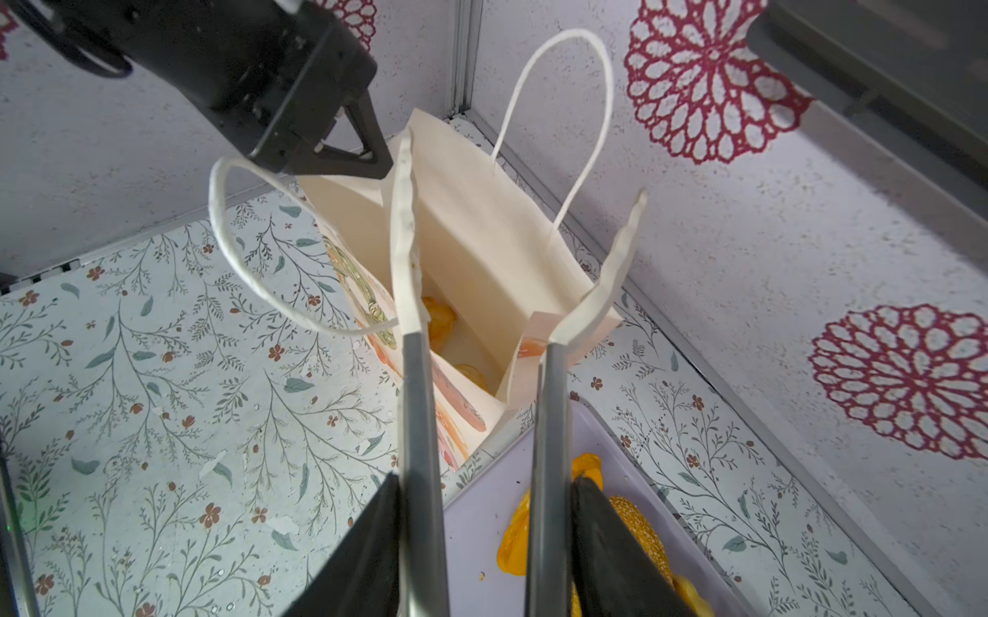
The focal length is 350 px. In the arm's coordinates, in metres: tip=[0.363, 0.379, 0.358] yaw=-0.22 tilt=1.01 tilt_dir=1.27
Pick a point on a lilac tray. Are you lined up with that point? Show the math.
Lilac tray: at (485, 592)
Going straight down, the gripper lands at: (447, 513)
Error right in the image ≈ 0.042 m
Error up in the image ≈ -0.065 m
Image right, in the arm's axes = (cos(yaw), sin(yaw)) = (cos(-0.22), sin(-0.22)) = (0.976, -0.218)
Image up, in the arm's axes = (-sin(yaw), cos(yaw)) = (0.218, 0.976)
Move = error right × image right + error up × image up = 0.042 × (0.976, -0.218) + (-0.065) × (0.218, 0.976) = (0.027, -0.073) m
Goal = tip + move = (0.363, 0.379) + (0.027, -0.073) = (0.390, 0.306) m
Length of the move = √(0.027² + (-0.073)²) = 0.078 m
Lined up (within 0.02 m)? 0.078 ≥ 0.02, so no
